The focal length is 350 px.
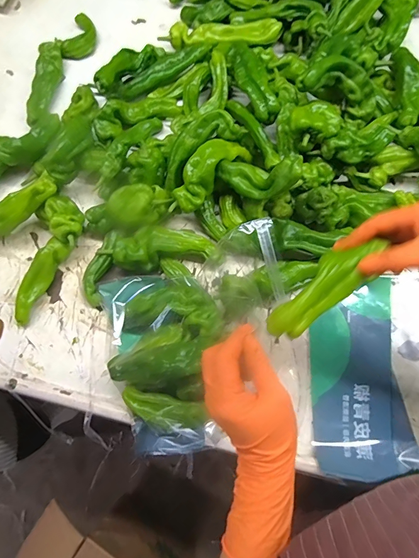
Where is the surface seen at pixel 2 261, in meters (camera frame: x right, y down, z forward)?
(-0.329, -0.028, 0.564)

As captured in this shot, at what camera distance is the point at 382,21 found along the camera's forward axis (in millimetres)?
639

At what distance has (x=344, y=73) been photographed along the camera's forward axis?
52.6cm

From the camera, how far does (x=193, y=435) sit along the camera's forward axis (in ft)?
1.528

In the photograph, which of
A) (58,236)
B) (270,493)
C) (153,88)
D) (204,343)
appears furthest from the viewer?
(153,88)

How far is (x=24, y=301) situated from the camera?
0.522 m

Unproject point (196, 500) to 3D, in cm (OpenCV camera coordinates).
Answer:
(-4.8, 81.7, 130.4)

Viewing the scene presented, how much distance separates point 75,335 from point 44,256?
0.127m

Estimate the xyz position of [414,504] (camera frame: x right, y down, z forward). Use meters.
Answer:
(0.149, 0.164, 0.257)

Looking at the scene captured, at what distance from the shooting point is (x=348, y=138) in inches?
19.65

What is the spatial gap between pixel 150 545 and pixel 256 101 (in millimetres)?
1119

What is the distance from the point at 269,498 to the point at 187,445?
193 mm

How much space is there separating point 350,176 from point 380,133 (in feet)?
0.253

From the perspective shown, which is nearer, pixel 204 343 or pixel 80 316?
pixel 204 343

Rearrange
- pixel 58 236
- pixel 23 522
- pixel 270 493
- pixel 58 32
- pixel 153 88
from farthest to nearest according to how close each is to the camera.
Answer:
pixel 23 522, pixel 58 32, pixel 153 88, pixel 58 236, pixel 270 493

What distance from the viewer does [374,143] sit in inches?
20.68

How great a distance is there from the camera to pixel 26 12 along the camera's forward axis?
69.8 cm

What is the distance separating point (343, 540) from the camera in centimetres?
25.0

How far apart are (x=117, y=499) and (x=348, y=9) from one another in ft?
4.845

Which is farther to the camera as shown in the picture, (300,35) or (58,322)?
(300,35)

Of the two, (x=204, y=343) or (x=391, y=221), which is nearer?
(x=391, y=221)

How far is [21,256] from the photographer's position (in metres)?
0.565

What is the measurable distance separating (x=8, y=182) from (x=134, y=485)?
111.8cm
